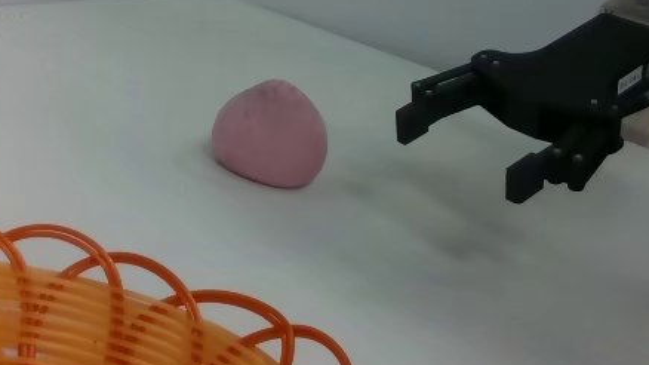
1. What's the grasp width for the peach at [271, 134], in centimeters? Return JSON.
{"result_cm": 6.3}
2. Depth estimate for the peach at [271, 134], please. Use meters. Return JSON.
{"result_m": 0.482}
